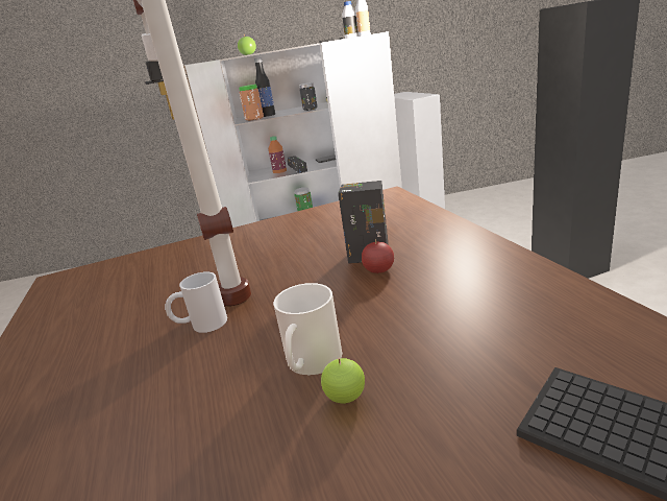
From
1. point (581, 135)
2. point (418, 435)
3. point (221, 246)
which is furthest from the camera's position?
point (581, 135)

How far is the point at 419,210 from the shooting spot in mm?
1268

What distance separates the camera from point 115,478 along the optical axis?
0.570 meters

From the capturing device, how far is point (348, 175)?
6.135 ft

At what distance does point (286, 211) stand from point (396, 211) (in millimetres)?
1074

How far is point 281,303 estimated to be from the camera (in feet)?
2.363

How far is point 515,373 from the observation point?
640 mm

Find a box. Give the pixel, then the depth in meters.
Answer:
(362, 216), 0.976 meters

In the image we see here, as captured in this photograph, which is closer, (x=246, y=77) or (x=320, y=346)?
(x=320, y=346)

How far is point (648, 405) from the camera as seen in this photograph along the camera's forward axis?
538 millimetres

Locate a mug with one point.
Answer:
[200, 303]

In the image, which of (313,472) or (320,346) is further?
(320,346)

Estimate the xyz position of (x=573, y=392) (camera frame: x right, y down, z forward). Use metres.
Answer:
(0.295, 0.175, 0.571)

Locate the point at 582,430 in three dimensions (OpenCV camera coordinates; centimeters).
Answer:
(27.8, 20.1, 51.9)

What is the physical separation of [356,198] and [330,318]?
352 mm

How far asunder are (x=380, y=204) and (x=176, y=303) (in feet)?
1.579

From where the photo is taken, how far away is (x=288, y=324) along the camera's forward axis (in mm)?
667

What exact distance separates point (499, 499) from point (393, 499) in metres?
0.109

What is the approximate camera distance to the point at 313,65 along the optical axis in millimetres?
2035
